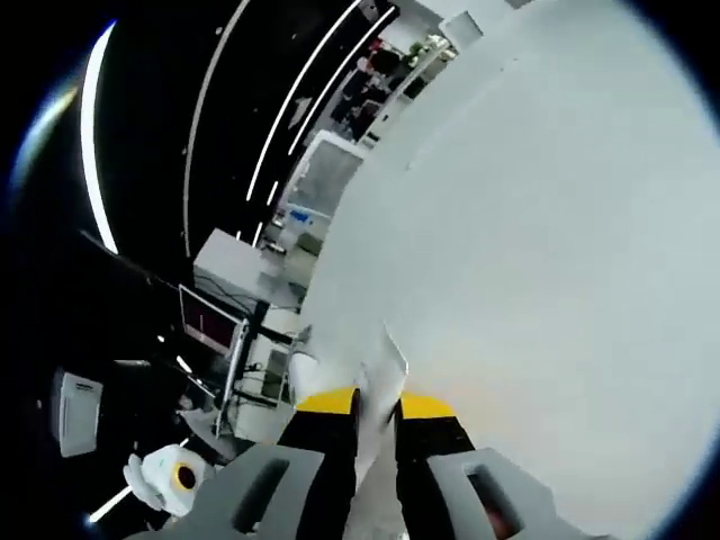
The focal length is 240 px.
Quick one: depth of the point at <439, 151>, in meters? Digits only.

0.283

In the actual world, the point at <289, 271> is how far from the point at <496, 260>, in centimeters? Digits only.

371.5

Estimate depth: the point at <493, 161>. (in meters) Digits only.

0.172

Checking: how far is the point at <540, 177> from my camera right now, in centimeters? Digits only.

12.0

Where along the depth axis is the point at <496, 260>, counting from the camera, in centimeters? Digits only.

13.4

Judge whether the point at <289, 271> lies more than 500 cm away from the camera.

no

